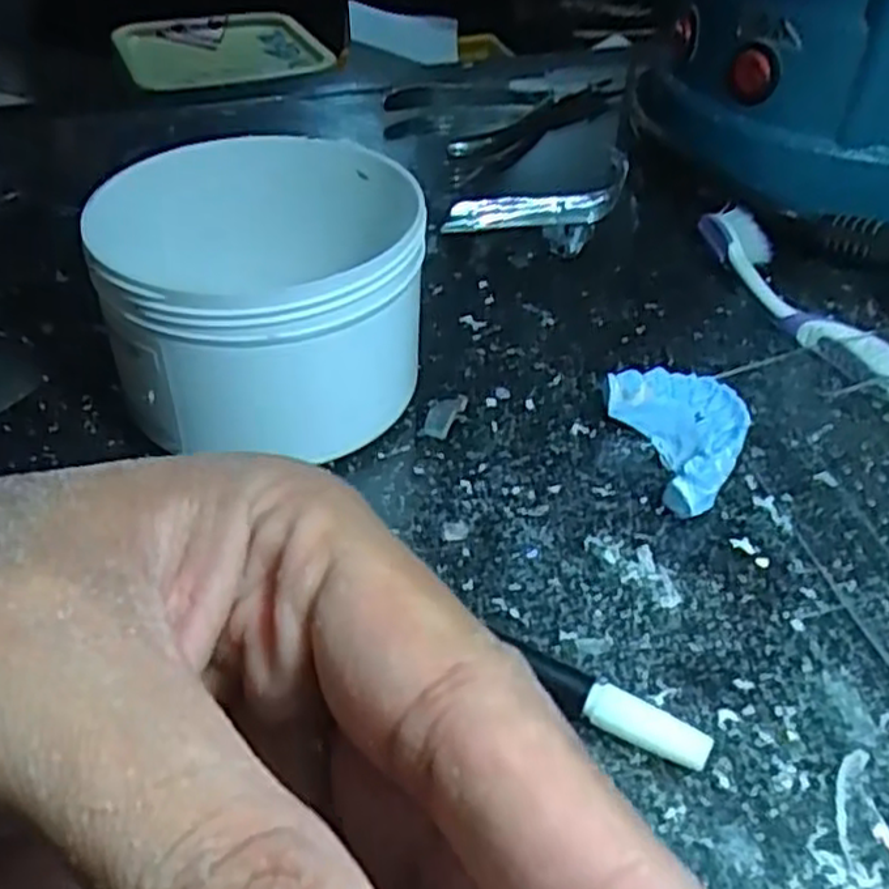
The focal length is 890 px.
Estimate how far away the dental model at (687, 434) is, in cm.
24.9
